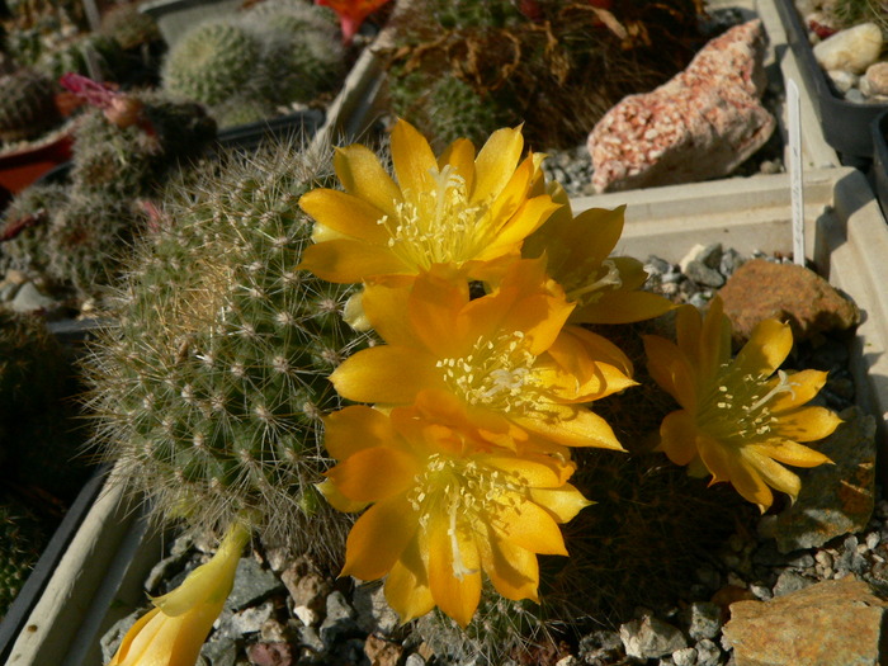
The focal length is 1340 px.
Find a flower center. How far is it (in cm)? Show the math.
Location: (464, 499)
Endpoints: (414, 509), (527, 485)
Span in the image = √((527 - 414)² + (509 - 485)²) = 116 px
Real span ≈ 2.2 cm
Distance from the camera = focal length × real span / span in the image = 1340 × 2.2 / 116 = 25.4 cm
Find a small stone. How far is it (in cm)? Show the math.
Location: (832, 489)
Endpoints: (787, 552), (873, 419)
Span in the image = √((873 - 787)² + (552 - 419)²) = 158 px
Real span ≈ 3.5 cm
Distance from the camera = focal length × real span / span in the image = 1340 × 3.5 / 158 = 29.7 cm
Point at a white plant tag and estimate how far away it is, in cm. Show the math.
Location: (796, 170)
Endpoints: (790, 79), (801, 265)
Span in the image = √((801 - 790)² + (265 - 79)²) = 186 px
Real span ≈ 4.8 cm
Distance from the camera = focal length × real span / span in the image = 1340 × 4.8 / 186 = 34.6 cm
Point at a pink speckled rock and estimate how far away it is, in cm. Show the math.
Location: (688, 119)
Endpoints: (594, 185), (763, 67)
Span in the image = √((763 - 594)² + (185 - 67)²) = 206 px
Real span ≈ 6.5 cm
Distance from the camera = focal length × real span / span in the image = 1340 × 6.5 / 206 = 42.3 cm
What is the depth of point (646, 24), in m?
0.460
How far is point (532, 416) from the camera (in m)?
0.253
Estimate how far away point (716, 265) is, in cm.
38.8
